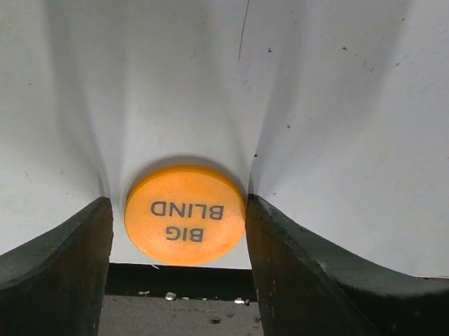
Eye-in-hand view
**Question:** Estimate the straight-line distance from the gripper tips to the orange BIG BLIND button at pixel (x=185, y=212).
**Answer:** It's 0.8 centimeters.

